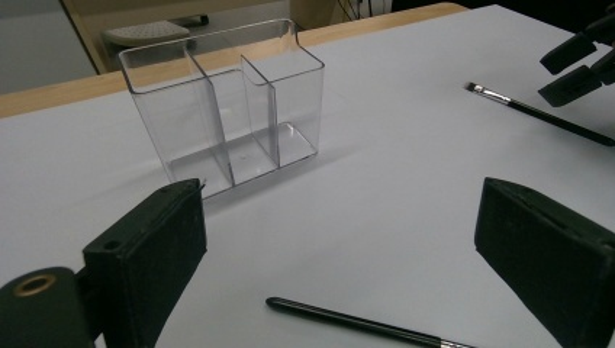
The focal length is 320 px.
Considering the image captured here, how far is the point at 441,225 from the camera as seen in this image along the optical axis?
235 mm

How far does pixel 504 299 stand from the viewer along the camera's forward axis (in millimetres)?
196

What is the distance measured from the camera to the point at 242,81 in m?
0.198

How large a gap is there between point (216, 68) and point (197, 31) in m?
1.938

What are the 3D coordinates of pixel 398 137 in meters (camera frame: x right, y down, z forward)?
(0.089, -0.036, 0.307)

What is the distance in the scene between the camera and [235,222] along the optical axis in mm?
233

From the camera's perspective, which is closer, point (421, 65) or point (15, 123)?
point (15, 123)

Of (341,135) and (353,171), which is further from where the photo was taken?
(341,135)

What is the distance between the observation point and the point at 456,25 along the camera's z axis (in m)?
0.515

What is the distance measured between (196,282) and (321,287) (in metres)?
0.080

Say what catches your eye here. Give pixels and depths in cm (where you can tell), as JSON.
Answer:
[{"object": "thin black brush", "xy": [363, 322], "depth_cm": 18.1}, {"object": "clear plastic organizer", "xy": [224, 115]}]

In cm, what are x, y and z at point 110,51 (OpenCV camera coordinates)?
(-105.8, -66.0, 168.4)

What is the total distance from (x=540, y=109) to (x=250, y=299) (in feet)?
1.195

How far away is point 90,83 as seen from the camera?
400 millimetres

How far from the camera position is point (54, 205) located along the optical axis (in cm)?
24.2

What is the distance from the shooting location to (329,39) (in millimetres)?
506

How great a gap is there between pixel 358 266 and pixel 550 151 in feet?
0.755

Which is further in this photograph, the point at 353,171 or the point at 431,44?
the point at 431,44
